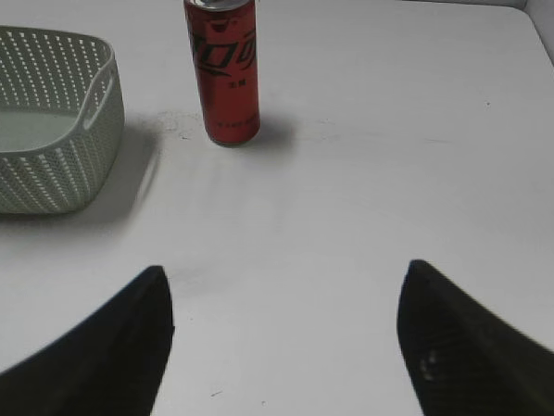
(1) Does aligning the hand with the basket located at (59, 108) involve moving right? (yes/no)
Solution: no
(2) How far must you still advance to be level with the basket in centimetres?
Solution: 35.9 centimetres
